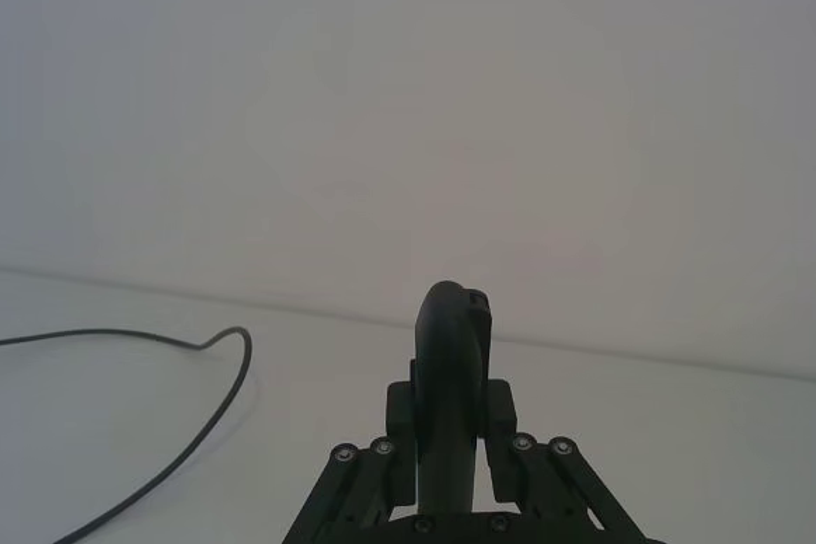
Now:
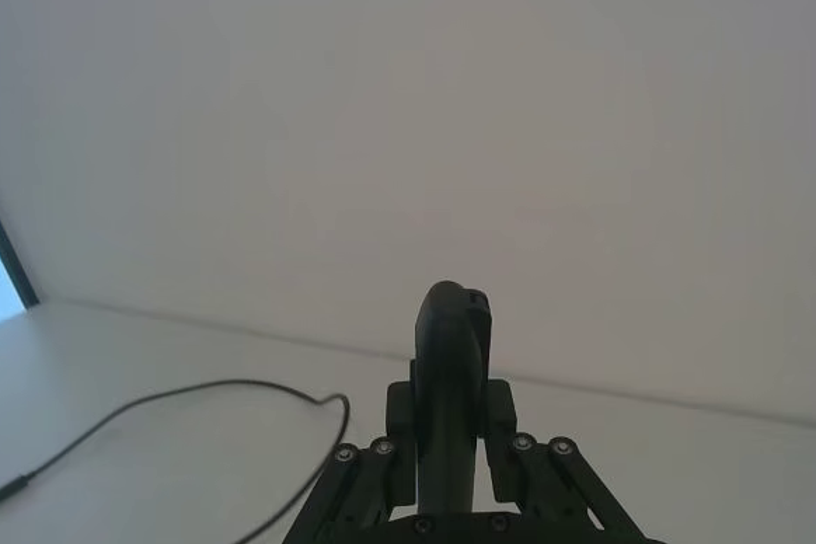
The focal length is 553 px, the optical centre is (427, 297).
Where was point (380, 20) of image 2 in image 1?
out of view
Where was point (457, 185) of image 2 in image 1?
[366, 115]
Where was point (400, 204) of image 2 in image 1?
[302, 135]
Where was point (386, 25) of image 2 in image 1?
out of view
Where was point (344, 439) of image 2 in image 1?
[229, 386]
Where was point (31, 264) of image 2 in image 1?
out of view
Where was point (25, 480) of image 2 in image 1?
out of view
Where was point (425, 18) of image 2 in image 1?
out of view
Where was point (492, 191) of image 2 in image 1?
[403, 123]
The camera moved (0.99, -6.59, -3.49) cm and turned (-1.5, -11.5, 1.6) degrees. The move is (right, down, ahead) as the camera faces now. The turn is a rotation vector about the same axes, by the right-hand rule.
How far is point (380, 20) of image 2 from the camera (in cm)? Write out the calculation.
Same point in image 1: out of view, so can't triangulate
Depth by eye ≈ 45.9 cm
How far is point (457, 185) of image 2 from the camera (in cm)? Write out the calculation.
Same point in image 1: (366, 115)
Lens distortion: small
Corrected for the turn = (366, 115) rotated by (1.5, 11.5, -1.6) degrees = (472, 100)
Shift in y = 100 − 185 = -85 px
Pixels from centre = 100 − 297 = -197 px
Depth = (focal length × move down − pixels from centre × move ahead) / shift = (553 × (-6.59) − (-197) × (-3.49)) / (-85) = (-3644.27 − 687.53) / (-85) = -4331.8 / (-85) = 51.0 cm
